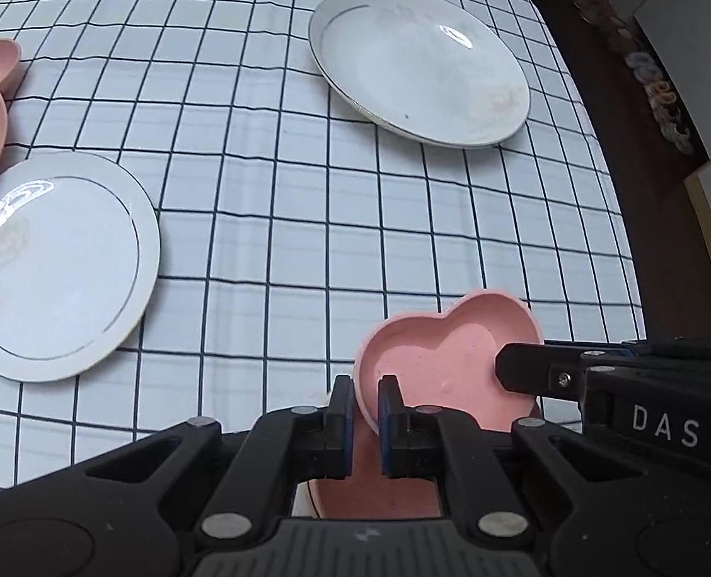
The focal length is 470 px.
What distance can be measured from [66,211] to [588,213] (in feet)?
1.398

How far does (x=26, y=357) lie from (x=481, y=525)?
10.75 inches

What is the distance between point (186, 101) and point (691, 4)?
7.913 ft

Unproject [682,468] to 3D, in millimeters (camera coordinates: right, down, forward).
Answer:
(65, 37, 73)

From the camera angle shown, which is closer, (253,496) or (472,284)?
(253,496)

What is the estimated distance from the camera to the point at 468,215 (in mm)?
354

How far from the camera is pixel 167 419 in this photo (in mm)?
249

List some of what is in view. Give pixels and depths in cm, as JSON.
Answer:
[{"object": "small white plate", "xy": [52, 264], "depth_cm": 25.5}, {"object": "large white plate", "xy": [421, 68], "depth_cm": 40.3}, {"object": "checked tablecloth", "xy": [256, 181], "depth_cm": 31.8}, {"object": "pink heart-shaped bowl", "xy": [434, 358], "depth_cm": 18.2}]

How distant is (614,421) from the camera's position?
9.4cm

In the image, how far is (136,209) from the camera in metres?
0.277

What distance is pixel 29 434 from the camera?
0.221m

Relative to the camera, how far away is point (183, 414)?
0.253 m

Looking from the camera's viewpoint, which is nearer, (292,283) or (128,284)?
(128,284)

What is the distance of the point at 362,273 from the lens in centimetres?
31.4

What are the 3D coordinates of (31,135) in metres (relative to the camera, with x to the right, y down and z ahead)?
(-0.248, -0.114, 0.283)

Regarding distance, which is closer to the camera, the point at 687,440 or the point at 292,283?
the point at 687,440

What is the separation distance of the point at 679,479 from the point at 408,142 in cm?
34.0

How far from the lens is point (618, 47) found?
6.419ft
